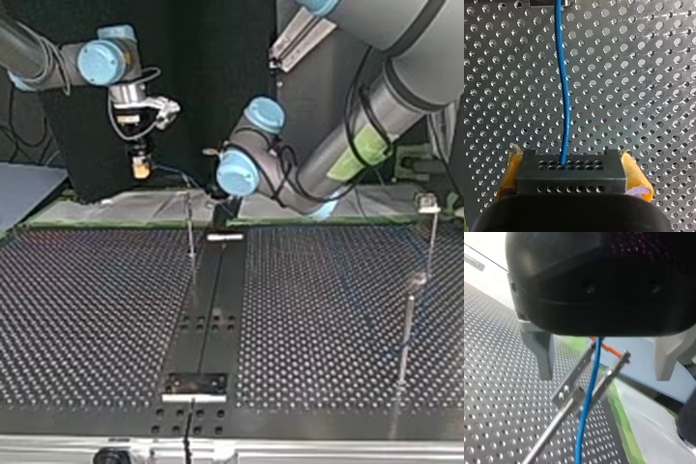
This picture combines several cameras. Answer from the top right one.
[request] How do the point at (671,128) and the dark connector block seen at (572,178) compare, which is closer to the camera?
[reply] Between the point at (671,128) and the dark connector block seen at (572,178), the one more in the foreground is the dark connector block seen at (572,178).
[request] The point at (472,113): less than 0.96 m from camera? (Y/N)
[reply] Y.
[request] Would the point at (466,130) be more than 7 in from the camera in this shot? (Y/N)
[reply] Y.
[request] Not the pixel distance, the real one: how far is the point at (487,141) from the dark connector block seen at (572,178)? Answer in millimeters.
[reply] The vector from the point at (487,141) to the dark connector block seen at (572,178) has a length of 331 mm.
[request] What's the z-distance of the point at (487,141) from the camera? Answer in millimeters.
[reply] The point at (487,141) has a depth from the camera of 407 mm.
